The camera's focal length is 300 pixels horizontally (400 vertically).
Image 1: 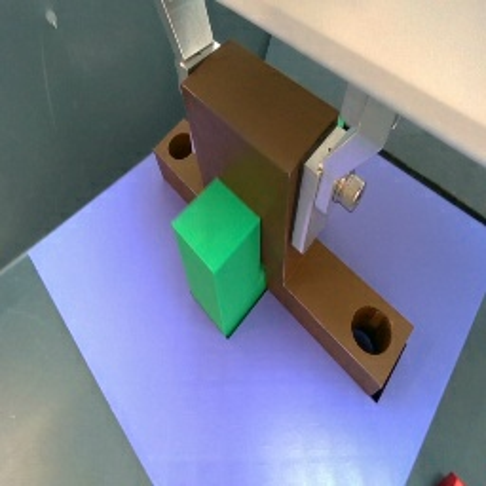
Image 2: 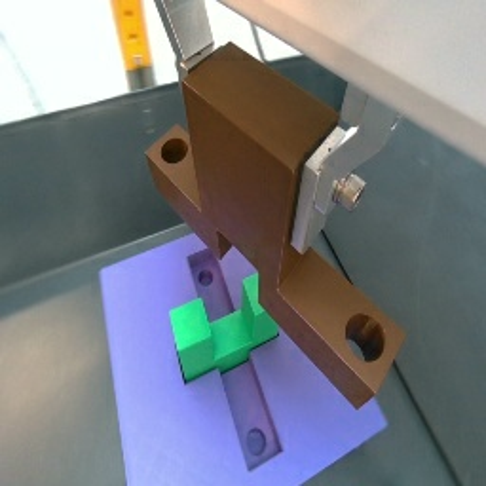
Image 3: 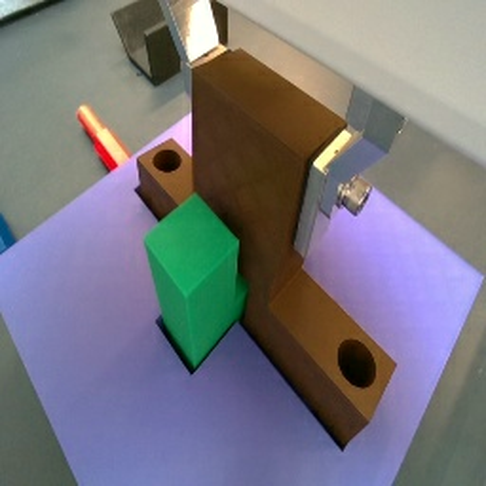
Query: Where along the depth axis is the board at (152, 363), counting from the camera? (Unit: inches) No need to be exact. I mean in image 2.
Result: 12 inches.
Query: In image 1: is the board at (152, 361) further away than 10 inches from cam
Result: No.
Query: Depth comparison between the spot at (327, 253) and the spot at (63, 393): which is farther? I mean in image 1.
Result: The spot at (63, 393).
